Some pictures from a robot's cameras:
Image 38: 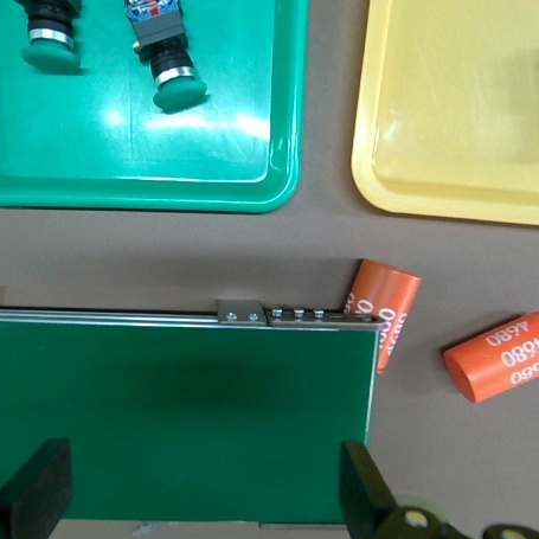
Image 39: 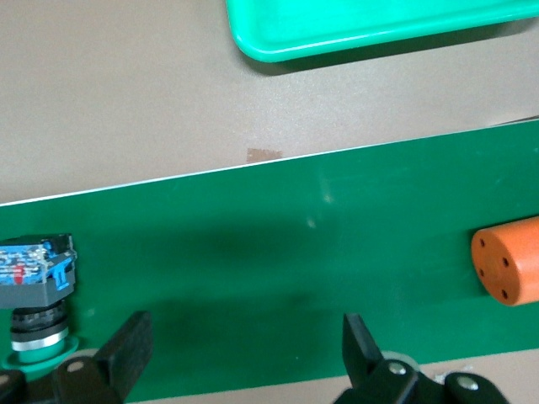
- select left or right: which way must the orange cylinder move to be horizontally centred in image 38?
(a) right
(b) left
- b
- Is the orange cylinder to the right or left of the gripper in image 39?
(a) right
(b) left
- a
